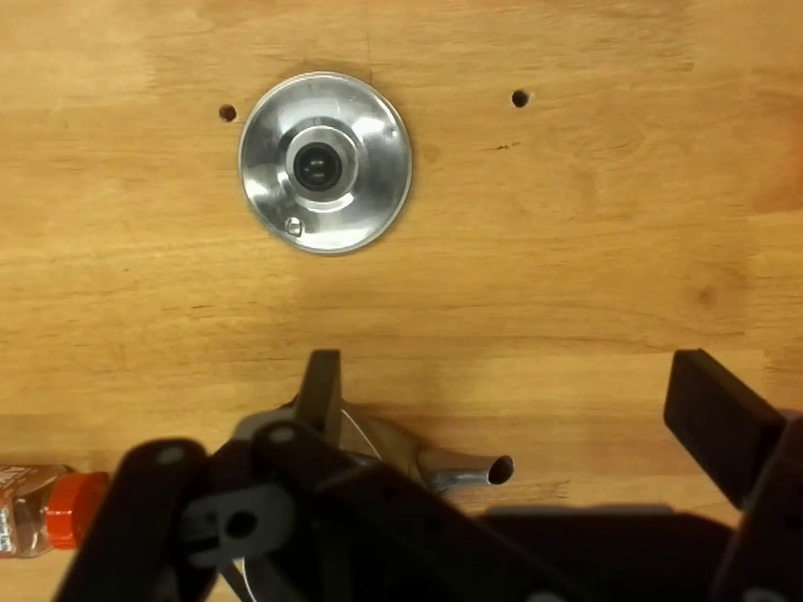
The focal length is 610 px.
- Which side of the round silver disc, left or right, should a spoon go if it must sit between the round silver disc and the lid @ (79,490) in the picture? Format: JSON
- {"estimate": "left"}
- To wedge a folded napkin into the gap between the lid and the round silver disc, which side of the lid should it go against, from the camera's view: left or right? Format: JSON
- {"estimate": "right"}
